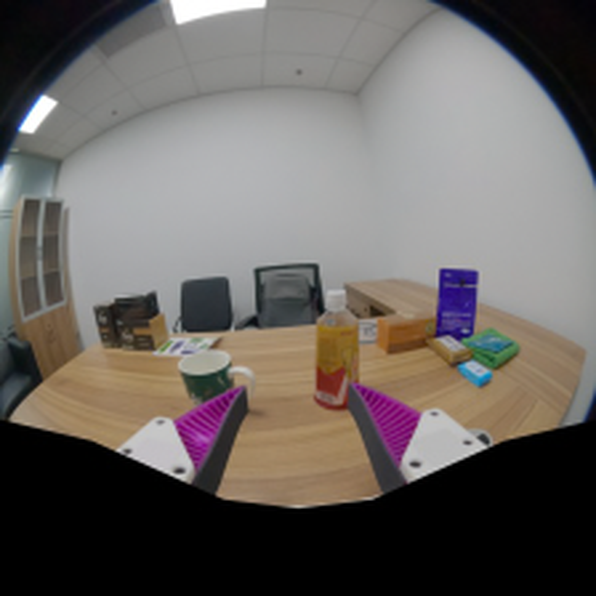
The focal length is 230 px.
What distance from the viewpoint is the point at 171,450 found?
0.206 ft

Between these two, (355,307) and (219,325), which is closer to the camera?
(355,307)

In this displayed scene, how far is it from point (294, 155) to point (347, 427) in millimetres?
1823

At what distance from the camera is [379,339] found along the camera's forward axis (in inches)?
22.38

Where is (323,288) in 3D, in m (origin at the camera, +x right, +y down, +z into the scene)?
(0.188, -0.063, 1.832)

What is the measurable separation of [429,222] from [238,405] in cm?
145.3

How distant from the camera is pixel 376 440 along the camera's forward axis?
0.08m

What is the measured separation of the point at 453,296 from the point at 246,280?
1.47 meters

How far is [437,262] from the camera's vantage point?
47.15 inches

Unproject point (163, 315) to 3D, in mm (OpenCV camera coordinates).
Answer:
(-428, 58, 642)

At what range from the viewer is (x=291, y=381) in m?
0.44

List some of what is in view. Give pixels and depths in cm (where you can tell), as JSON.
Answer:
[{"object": "wooden table", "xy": [294, 448], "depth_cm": 26.6}, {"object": "cardboard box", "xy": [400, 328], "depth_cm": 50.7}, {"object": "white mug", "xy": [211, 376], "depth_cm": 30.2}, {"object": "shelf", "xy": [38, 280]}, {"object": "blue box", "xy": [458, 301], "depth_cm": 52.0}, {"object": "clear bottle", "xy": [336, 357]}]

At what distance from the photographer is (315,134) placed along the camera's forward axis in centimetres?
155.9

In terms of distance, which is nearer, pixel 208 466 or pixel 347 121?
pixel 208 466

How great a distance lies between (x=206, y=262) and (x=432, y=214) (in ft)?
5.24

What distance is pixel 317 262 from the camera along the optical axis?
70.22 inches

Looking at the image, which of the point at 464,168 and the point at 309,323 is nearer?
the point at 464,168

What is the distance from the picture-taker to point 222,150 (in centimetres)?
148.3
